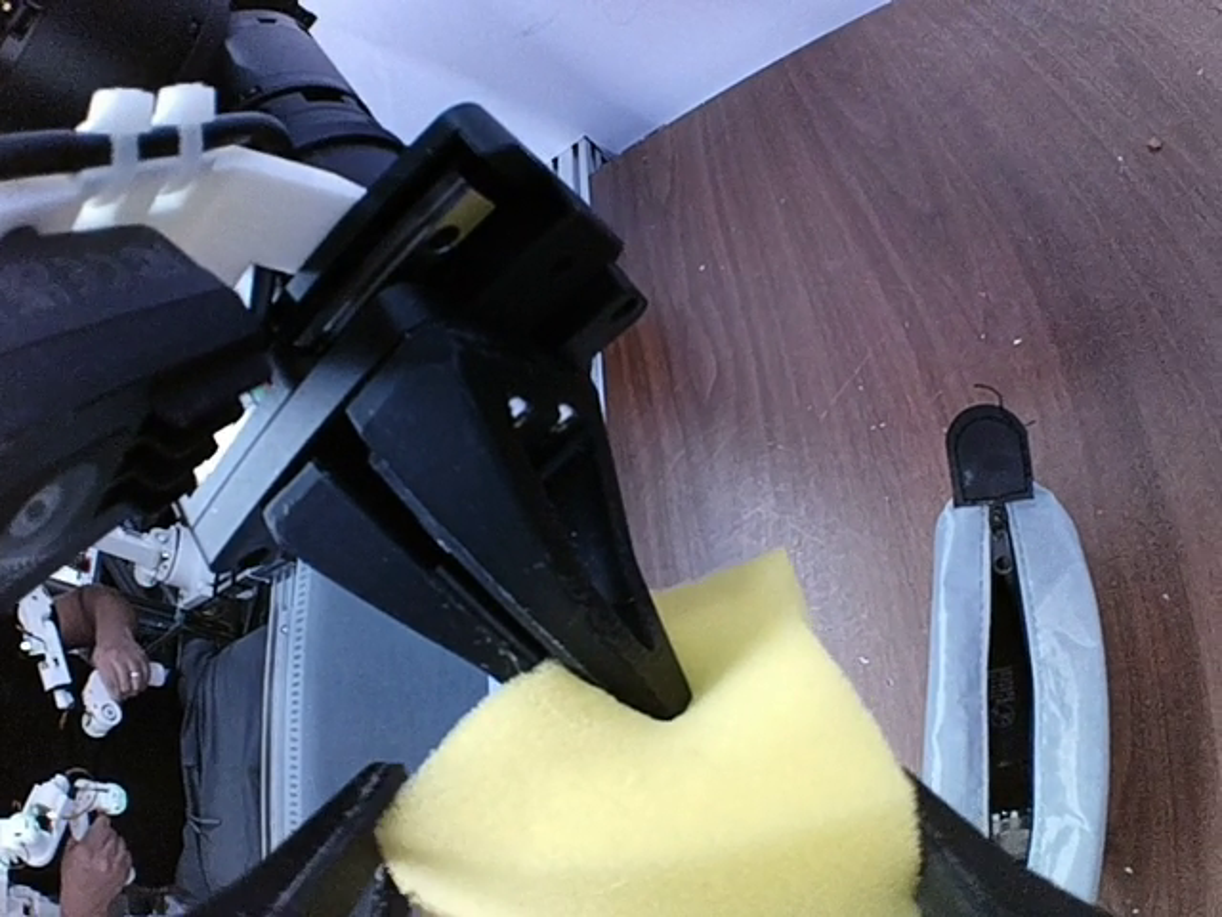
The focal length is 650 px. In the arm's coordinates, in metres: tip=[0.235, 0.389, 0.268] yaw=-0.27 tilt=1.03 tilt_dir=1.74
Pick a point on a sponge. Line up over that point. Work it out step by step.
Sponge: pixel (669, 805)
Spot straight below the gripper: (631, 801)
Offset right in the image ≈ 0.014 m
Offset up in the image ≈ 0.001 m
Image right, in the arm's axes = (cos(yaw), sin(yaw)) = (cos(-0.27), sin(-0.27)) = (0.964, -0.267)
Image up, in the arm's axes = (-sin(yaw), cos(yaw)) = (0.267, 0.964)
Move = offset right × image right + offset up × image up = 0.014 × (0.964, -0.267) + 0.001 × (0.267, 0.964) = (0.014, -0.003) m
Goal = tip + move = (0.235, 0.389) + (0.014, -0.003) = (0.249, 0.386) m
Length of the move = √(0.014² + (-0.003)²) = 0.014 m
Lined up before the move (within 0.02 m)? 0.014 < 0.02, so yes
